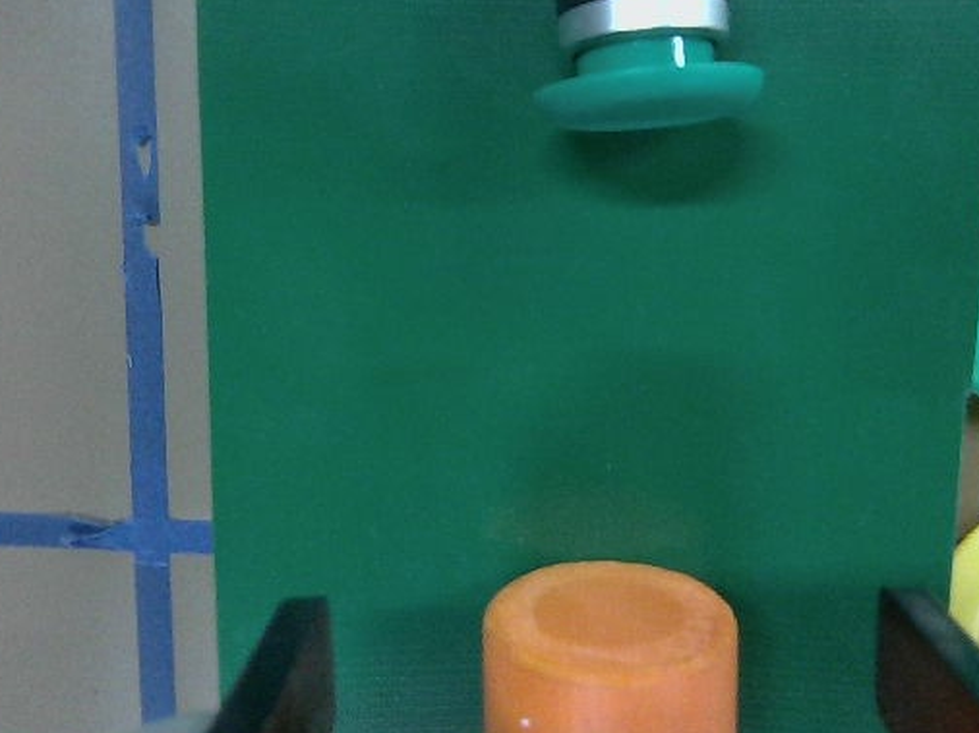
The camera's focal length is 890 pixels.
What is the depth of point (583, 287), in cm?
17.3
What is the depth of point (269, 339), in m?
0.173
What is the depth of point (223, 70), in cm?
16.6
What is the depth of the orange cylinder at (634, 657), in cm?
14.8
